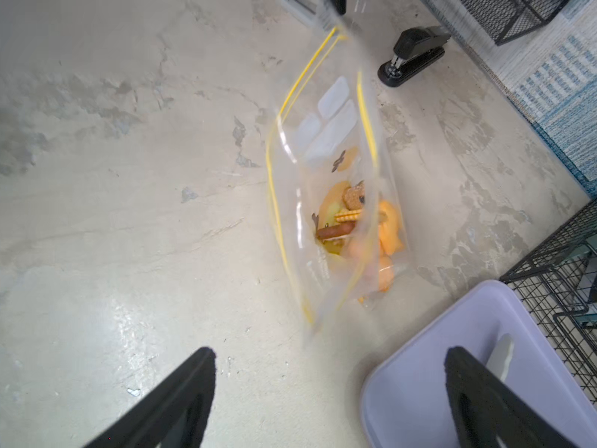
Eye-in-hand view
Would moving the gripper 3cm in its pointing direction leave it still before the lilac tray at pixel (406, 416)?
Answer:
yes
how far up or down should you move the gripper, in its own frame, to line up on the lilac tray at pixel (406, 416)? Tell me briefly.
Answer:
Move 17.5cm down.
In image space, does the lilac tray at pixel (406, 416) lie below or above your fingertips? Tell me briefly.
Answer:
In the picture, the lilac tray at pixel (406, 416) is below the fingertips.
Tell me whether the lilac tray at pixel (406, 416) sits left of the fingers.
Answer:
no
